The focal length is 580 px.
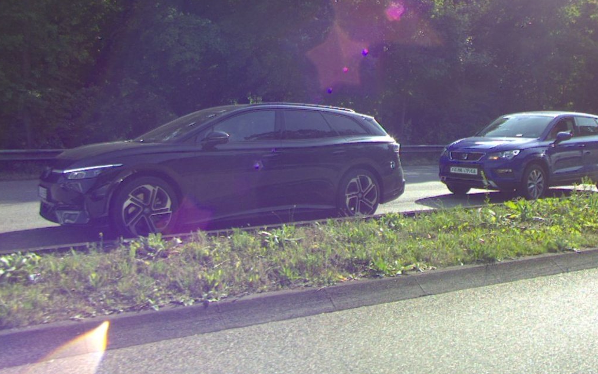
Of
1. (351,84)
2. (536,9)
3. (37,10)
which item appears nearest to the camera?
(37,10)

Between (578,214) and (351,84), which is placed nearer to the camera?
(578,214)

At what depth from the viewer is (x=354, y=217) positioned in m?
6.91

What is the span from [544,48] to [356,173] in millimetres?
26955

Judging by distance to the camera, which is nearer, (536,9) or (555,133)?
(555,133)

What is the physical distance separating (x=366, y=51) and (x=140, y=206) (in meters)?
18.0

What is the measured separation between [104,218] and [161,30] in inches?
644

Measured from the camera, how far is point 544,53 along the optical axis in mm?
30014

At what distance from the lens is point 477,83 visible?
39.6 m

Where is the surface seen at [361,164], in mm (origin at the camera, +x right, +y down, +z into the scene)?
(884, -316, 8200)

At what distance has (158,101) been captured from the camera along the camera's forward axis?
861 inches

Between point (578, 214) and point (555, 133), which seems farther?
point (555, 133)

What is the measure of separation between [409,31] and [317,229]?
1988 centimetres

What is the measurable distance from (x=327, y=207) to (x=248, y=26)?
1658cm

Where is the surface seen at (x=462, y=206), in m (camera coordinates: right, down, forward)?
(2.24, 0.24, 8.04)

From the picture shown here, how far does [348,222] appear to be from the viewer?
6680mm

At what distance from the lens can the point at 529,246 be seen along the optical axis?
6.73 meters

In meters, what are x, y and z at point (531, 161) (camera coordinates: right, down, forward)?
(4.05, -0.43, 10.21)

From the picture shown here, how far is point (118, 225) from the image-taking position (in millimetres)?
6153

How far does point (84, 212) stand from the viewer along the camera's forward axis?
6075 mm

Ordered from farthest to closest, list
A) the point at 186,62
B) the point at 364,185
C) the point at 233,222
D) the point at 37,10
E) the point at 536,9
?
the point at 536,9
the point at 186,62
the point at 37,10
the point at 364,185
the point at 233,222

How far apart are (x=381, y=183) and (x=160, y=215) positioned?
11.1ft

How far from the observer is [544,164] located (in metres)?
10.5
